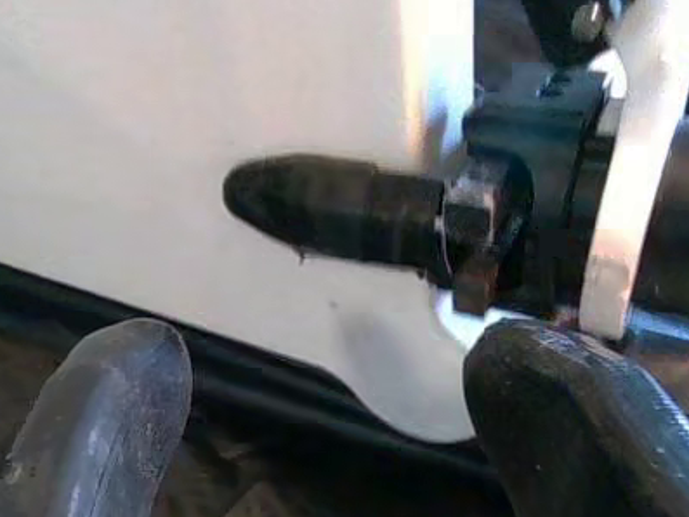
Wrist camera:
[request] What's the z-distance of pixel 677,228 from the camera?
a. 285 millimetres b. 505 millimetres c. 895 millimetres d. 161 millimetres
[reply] d
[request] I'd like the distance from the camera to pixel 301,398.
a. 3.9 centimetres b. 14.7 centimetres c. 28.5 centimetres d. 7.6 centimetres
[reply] c
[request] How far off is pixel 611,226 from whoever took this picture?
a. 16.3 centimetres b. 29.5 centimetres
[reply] a
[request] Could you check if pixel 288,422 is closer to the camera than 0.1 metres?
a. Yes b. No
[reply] b
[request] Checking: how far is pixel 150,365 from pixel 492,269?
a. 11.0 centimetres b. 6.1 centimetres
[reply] a
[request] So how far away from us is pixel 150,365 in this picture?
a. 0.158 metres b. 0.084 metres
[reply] b
